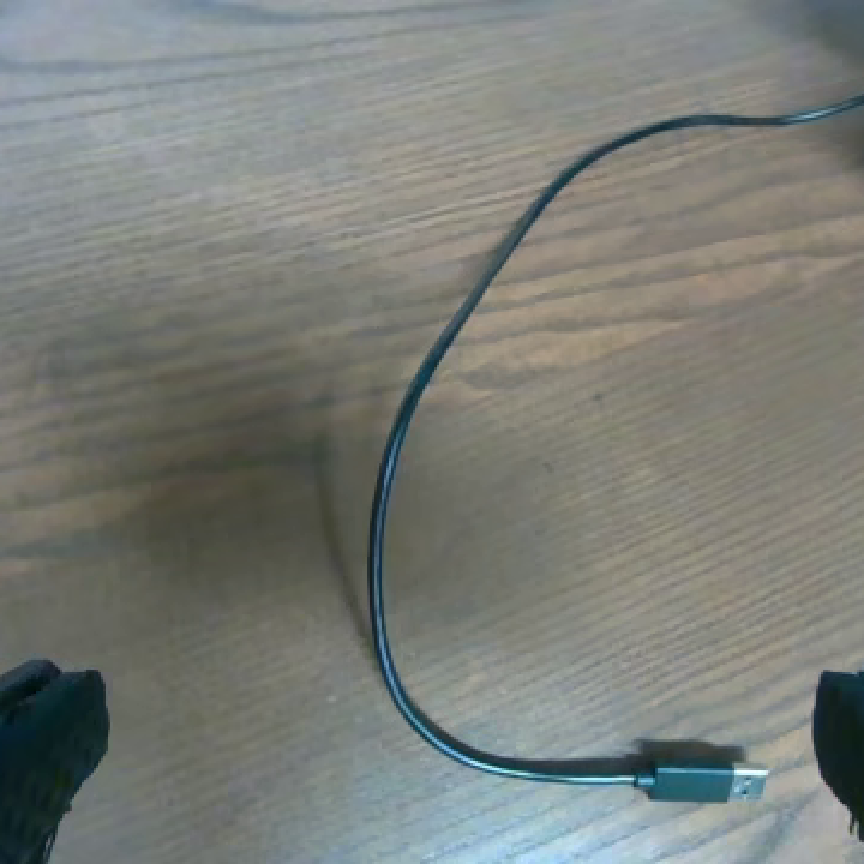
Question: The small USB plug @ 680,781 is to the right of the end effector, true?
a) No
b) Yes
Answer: b) Yes

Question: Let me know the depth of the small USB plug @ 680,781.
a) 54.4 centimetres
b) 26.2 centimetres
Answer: b) 26.2 centimetres

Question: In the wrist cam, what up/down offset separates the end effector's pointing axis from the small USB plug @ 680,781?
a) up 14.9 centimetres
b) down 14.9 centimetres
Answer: b) down 14.9 centimetres

